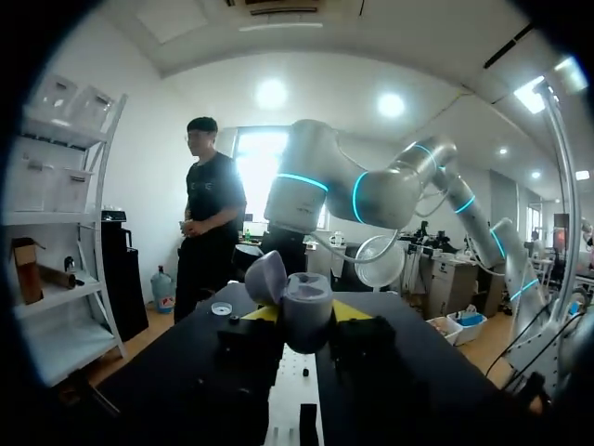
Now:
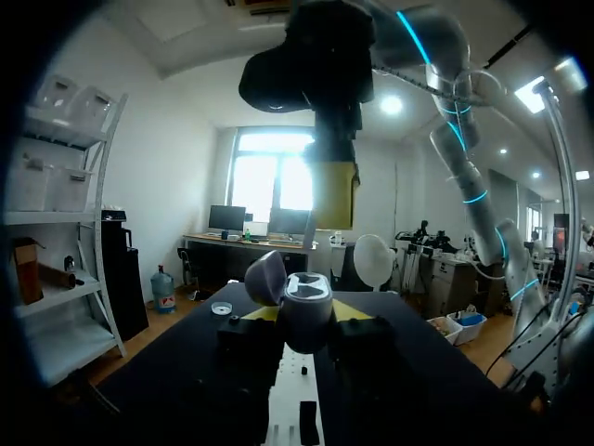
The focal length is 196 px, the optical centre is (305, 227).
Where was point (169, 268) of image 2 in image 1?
[169, 268]
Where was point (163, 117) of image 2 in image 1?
[163, 118]
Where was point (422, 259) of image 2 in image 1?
[422, 259]
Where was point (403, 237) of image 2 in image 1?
[403, 237]
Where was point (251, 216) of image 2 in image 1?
[250, 216]
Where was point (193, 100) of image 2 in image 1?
[192, 101]
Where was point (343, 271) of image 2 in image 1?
[343, 272]
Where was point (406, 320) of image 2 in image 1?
[407, 320]
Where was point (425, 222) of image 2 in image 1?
[425, 222]
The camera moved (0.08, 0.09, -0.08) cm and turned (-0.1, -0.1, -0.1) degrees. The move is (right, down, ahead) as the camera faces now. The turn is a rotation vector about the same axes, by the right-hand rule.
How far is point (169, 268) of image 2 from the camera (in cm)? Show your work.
In image 1: (169, 268)
Lens distortion: too large to triangulate
Estimated depth ≈ 189.3 cm
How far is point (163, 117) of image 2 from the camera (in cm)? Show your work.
In image 1: (163, 118)
Lens distortion: too large to triangulate
Estimated depth ≈ 146.1 cm
